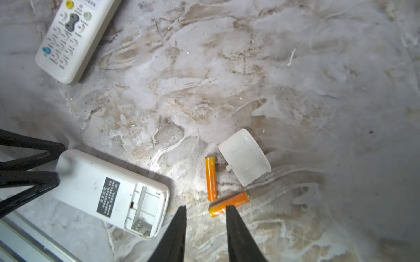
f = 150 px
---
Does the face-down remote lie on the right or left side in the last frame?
Left.
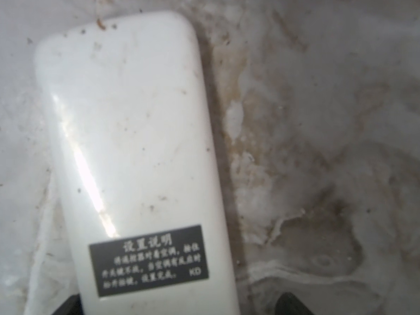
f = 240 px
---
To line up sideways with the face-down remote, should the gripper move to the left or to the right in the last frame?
Left.
